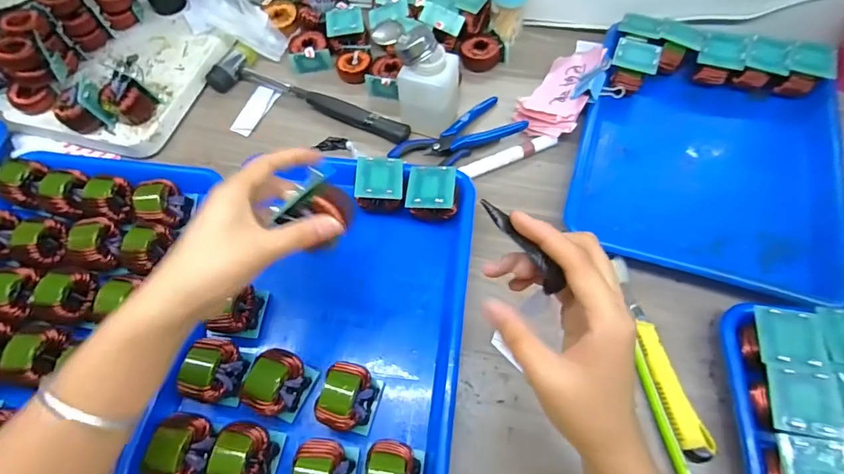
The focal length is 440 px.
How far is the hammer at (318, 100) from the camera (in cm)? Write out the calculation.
Edges: (213, 65), (402, 142)
Real span parallel to the image plane ~ 24.4 cm
Apparent span = sqrt((402 - 213)**2 + (142 - 65)**2) = 204 px
Depth = focal length * real span / apparent span = 440 * 24.4 / 204 = 52.6 cm
